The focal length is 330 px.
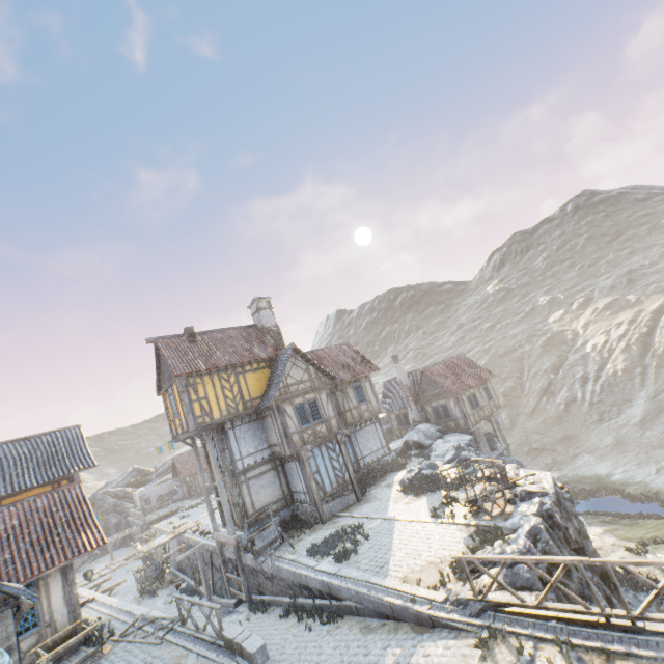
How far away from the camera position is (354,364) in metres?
25.1

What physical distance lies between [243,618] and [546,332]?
219 ft

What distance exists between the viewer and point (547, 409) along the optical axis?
45.9m

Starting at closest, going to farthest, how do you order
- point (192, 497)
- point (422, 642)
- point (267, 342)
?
point (422, 642), point (267, 342), point (192, 497)

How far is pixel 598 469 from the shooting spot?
33250 millimetres

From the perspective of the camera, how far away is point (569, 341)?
56656 millimetres

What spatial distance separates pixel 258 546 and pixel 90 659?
22.3ft

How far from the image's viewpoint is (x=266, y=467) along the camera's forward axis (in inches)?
778

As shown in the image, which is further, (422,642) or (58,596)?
(58,596)

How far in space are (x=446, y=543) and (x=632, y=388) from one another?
42643 mm

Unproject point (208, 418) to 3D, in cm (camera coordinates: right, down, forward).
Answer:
(-681, 476, 1823)

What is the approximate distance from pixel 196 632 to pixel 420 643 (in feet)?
26.2

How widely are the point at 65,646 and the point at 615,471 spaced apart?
4168 cm

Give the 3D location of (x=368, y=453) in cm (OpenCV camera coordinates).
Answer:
(257, 852, 2320)

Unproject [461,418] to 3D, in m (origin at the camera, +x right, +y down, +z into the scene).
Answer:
(10.98, 7.36, 28.22)

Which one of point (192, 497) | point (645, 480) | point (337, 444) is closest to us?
point (337, 444)

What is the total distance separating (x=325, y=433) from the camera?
2005 centimetres

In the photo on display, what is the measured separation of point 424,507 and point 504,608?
25.5 ft

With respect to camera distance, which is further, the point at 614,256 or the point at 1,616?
the point at 614,256

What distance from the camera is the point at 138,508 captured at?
43.9 meters

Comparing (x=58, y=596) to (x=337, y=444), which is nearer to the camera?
(x=58, y=596)

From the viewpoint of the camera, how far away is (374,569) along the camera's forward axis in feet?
38.4

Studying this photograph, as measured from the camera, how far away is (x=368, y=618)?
1039cm
